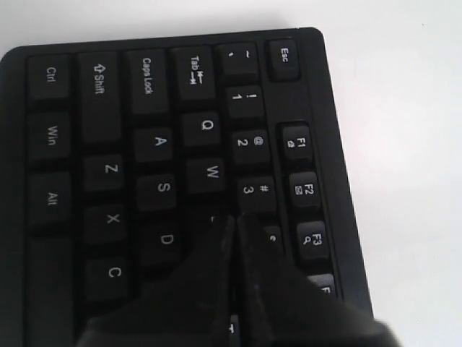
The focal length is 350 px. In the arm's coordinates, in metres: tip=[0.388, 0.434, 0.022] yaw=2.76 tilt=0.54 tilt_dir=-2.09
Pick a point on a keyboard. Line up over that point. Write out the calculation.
Keyboard: at (135, 140)
Going straight down, the gripper lands at: (231, 255)
Gap right in the picture ≈ -0.037 m
Gap up in the picture ≈ 0.042 m
Picture right, in the arm's axes = (cos(yaw), sin(yaw)) = (cos(2.76), sin(2.76)) = (-0.928, 0.372)
Picture up, in the arm's axes = (-sin(yaw), cos(yaw)) = (-0.372, -0.928)
Move = gap right × picture right + gap up × picture up = -0.037 × (-0.928, 0.372) + 0.042 × (-0.372, -0.928) = (0.019, -0.053) m
New position = tip + move = (0.388, 0.434) + (0.019, -0.053) = (0.407, 0.381) m
Length of the move = √(0.019² + (-0.053)²) = 0.056 m
Lined up before moving (within 0.02 m)? 0.056 ≥ 0.02, so no
